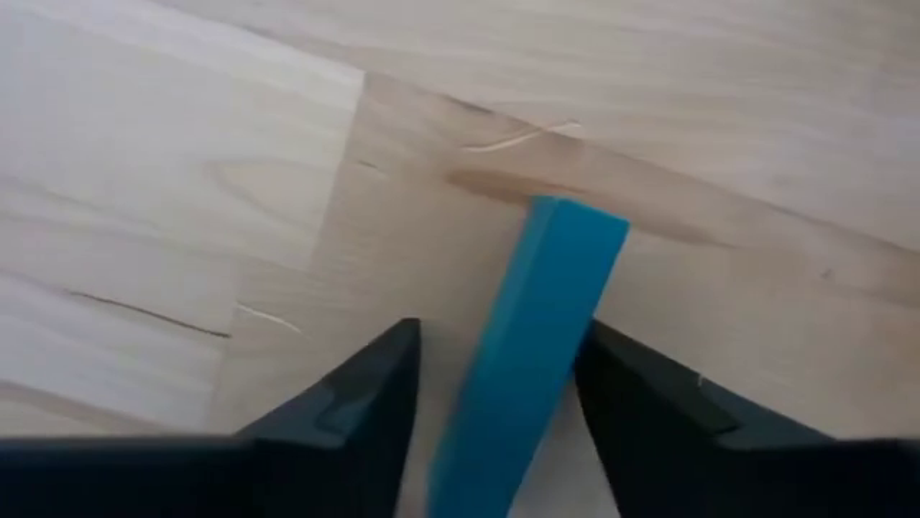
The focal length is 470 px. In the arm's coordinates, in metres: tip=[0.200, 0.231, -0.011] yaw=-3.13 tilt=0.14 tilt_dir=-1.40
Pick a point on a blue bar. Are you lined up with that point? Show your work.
Blue bar: pixel (535, 346)
Where the gripper would land: (503, 336)
Error right in the picture: about 0.004 m
Error up in the picture: about 0.007 m, ignoring height (the point only appears below the landing spot because of the viewpoint)
Picture right, in the arm's axes = (cos(yaw), sin(yaw)) = (cos(-3.13), sin(-3.13)) = (-1.000, -0.012)
Picture up, in the arm's axes = (-sin(yaw), cos(yaw)) = (0.012, -1.000)
Move = error right * picture right + error up * picture up = 0.004 * (-1.000, -0.012) + 0.007 * (0.012, -1.000) = (-0.004, -0.007) m
Target = tip + move = (0.200, 0.231) + (-0.004, -0.007) = (0.196, 0.224) m
Length of the move = sqrt((-0.004)^2 + (-0.007)^2) = 0.008 m
Lined up (within 0.02 m)? 0.008 < 0.02, so yes
